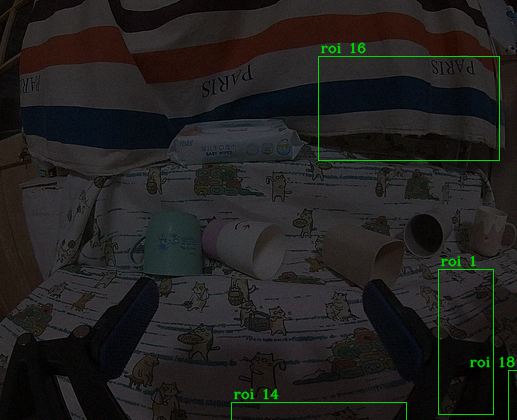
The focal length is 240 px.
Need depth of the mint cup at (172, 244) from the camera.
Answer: 31.2 cm
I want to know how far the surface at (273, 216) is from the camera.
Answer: 40.7 cm
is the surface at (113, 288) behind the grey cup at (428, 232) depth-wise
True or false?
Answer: False
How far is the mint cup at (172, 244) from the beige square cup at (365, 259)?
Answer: 24.9 cm
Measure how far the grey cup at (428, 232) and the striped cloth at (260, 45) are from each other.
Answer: 49.3 cm
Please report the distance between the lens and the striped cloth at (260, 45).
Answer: 38.7 cm
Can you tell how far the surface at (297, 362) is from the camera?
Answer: 18.7 cm
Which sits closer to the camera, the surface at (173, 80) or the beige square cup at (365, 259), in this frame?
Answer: The beige square cup at (365, 259)
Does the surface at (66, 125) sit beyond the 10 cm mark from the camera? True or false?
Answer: True
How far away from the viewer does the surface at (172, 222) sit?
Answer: 32.7 cm
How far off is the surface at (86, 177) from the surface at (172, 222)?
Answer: 18.7 cm
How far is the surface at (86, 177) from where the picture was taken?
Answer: 33.3 cm
